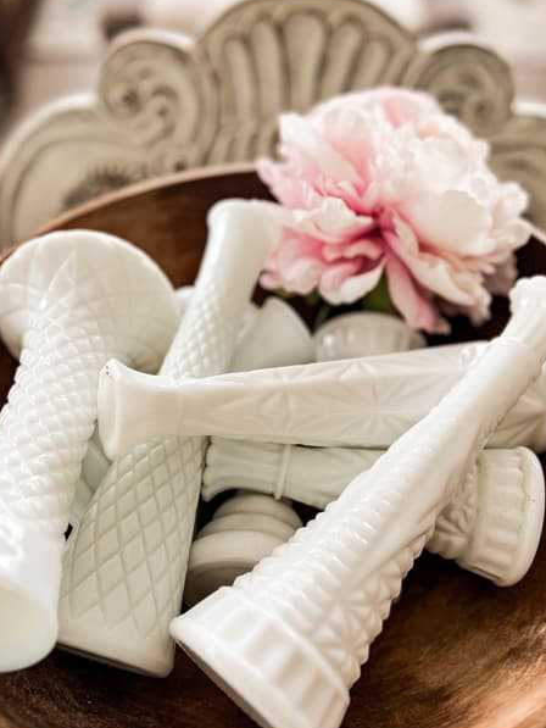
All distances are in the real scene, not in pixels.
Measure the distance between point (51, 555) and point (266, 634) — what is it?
0.09 meters

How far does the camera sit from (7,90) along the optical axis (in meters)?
2.21

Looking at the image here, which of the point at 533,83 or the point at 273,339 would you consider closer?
the point at 273,339

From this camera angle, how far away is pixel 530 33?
2.60m

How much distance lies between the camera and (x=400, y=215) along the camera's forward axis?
495 mm

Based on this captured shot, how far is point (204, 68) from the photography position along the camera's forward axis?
31.9 inches

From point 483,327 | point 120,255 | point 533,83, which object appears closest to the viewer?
point 120,255

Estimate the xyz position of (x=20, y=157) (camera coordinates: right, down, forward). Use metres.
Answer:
(-0.24, -0.19, 0.83)

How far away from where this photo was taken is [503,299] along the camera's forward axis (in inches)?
21.7

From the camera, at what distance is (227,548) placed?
15.9 inches

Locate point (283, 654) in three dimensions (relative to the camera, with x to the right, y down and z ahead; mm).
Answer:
(4, 107, 323)

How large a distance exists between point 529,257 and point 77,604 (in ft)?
1.15

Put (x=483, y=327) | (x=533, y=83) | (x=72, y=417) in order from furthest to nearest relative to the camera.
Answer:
(x=533, y=83), (x=483, y=327), (x=72, y=417)

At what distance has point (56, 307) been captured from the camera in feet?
1.46

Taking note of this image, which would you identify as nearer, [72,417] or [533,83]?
[72,417]

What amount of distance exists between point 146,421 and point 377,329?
17 centimetres

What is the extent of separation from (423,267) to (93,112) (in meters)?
0.45

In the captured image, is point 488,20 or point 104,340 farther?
point 488,20

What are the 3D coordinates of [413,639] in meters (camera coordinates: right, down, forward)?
(0.07, 0.13, 0.41)

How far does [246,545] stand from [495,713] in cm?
13

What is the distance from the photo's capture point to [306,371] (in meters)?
0.43

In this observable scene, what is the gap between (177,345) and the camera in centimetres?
46

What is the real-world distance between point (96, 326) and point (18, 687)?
18cm
